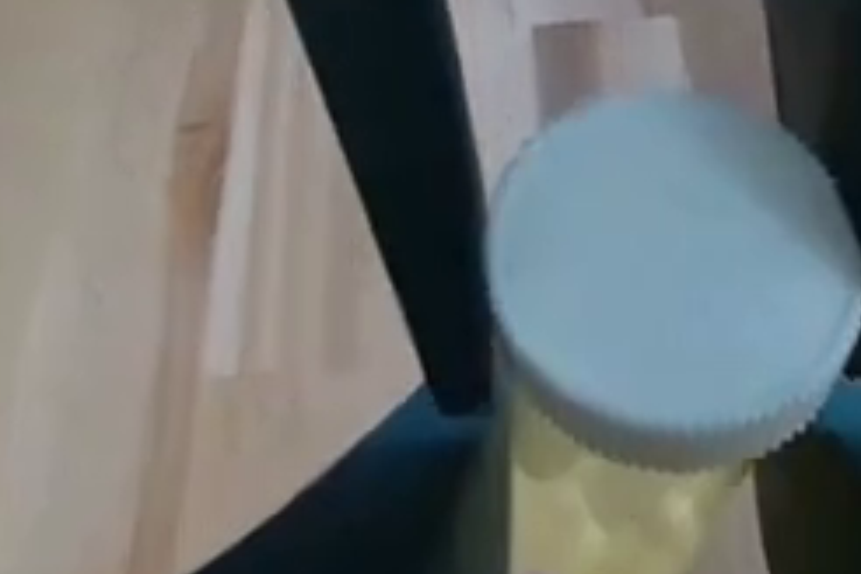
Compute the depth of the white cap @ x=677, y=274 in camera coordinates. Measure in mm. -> Roughly 72 mm.
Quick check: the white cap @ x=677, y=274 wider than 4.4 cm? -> nope
